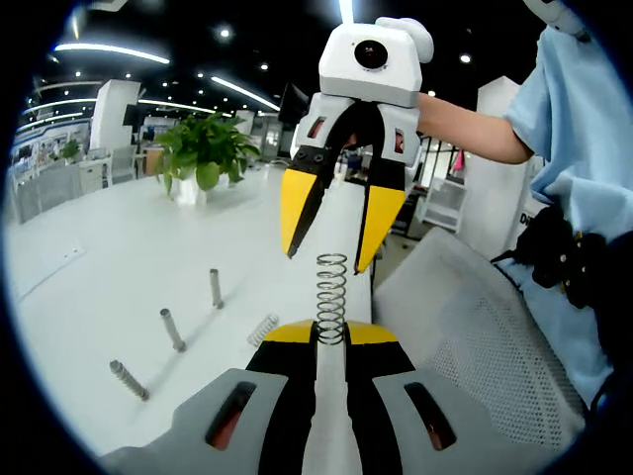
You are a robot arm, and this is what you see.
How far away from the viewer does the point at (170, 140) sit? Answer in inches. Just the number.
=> 19.0
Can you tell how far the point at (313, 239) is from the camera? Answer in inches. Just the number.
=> 20.1
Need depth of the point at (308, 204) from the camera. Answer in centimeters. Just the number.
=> 11.4
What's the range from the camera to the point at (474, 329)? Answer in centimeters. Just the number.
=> 16.2
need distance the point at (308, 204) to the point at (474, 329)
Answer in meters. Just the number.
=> 0.211
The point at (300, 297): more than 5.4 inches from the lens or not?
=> yes
